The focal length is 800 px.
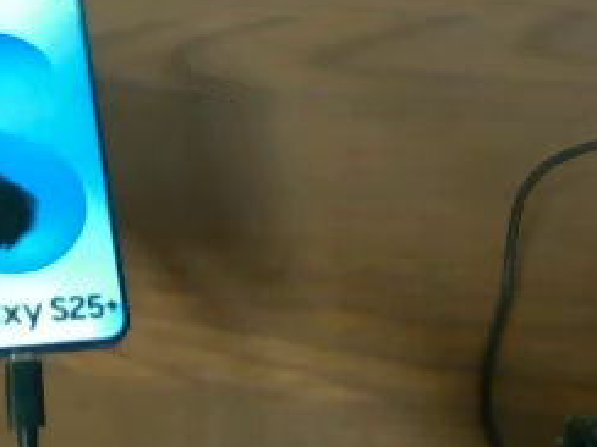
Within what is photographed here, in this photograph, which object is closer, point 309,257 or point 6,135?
point 6,135

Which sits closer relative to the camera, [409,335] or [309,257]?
[409,335]

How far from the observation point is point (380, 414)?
16.59 inches

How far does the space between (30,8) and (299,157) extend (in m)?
0.243

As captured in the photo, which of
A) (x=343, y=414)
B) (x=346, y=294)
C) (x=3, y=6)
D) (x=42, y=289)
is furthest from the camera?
(x=346, y=294)

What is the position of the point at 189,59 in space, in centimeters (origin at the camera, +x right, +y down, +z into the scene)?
(-8.0, -11.9, 57.4)

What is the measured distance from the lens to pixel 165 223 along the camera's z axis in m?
0.493

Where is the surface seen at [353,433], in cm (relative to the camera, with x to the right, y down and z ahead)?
(2.6, 10.8, 41.6)

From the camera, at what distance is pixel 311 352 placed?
442 mm

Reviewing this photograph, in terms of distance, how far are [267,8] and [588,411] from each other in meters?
0.352

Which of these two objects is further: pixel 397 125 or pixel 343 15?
pixel 343 15

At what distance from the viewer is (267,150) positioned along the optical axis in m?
0.523

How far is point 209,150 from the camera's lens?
1.724 feet

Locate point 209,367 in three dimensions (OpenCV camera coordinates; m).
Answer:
(-0.051, 0.080, 0.439)

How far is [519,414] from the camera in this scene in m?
0.420

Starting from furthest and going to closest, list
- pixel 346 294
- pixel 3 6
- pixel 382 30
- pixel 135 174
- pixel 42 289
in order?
pixel 382 30
pixel 135 174
pixel 346 294
pixel 3 6
pixel 42 289

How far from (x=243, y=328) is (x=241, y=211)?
0.081 m

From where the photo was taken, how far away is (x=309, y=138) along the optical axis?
528mm

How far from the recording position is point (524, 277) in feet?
1.521

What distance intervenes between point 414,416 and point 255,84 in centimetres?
25.4

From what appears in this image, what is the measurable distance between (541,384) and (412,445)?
7.4cm

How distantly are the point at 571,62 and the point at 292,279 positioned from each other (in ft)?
0.791

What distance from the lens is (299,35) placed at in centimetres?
58.2
